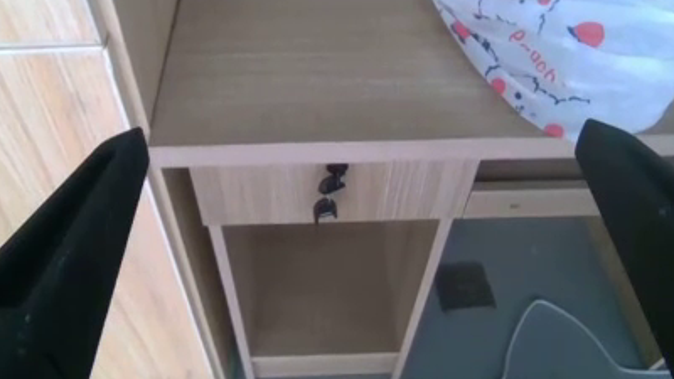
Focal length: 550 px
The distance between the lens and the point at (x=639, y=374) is 1.102m.
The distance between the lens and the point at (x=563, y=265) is 1.221m.
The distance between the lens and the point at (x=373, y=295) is 1.041m.
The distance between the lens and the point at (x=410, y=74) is 0.569m.
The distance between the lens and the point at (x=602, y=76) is 0.473m.
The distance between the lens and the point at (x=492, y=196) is 0.610m.
